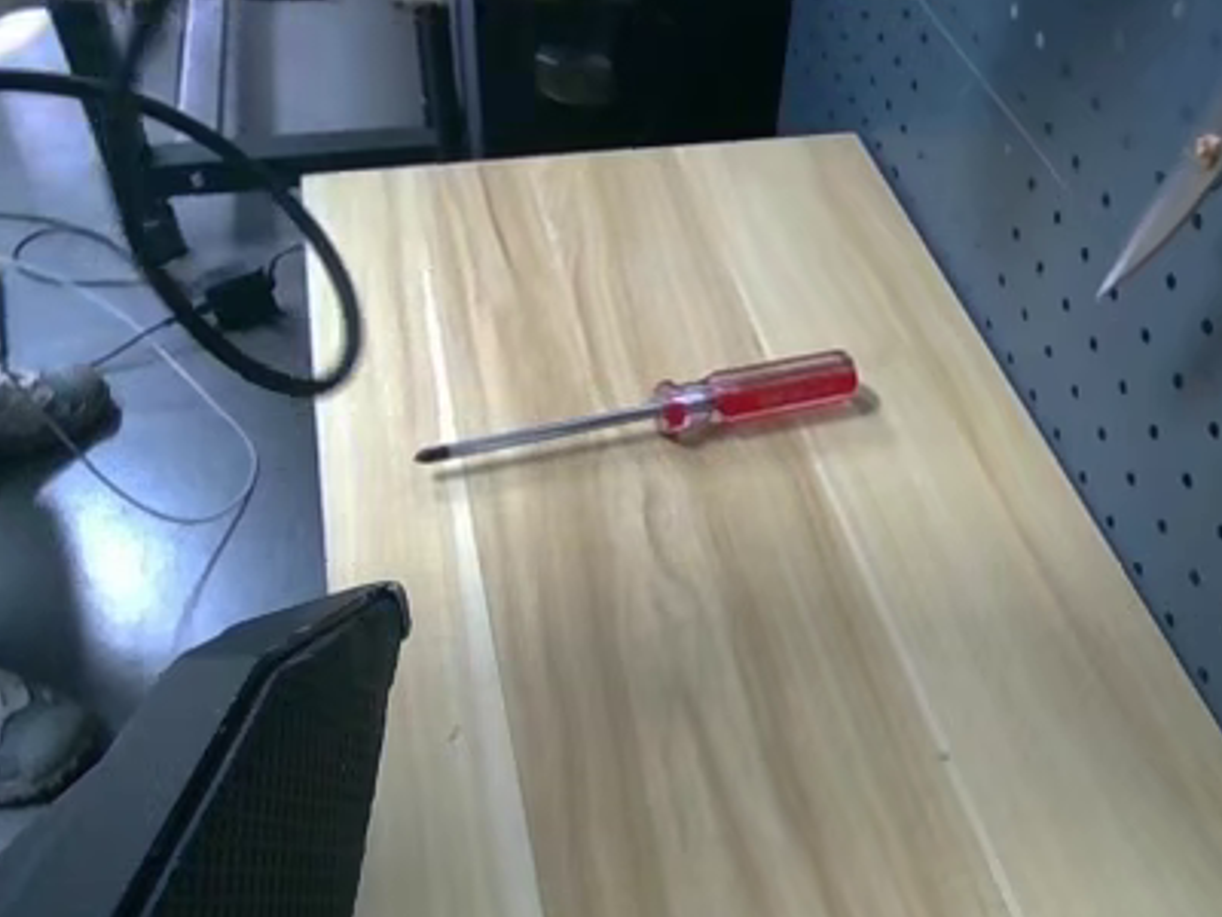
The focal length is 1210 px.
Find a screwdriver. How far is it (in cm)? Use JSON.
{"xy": [801, 383], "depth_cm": 47.5}
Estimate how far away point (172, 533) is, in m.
1.180
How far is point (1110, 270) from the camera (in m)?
0.416
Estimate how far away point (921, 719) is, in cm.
39.1
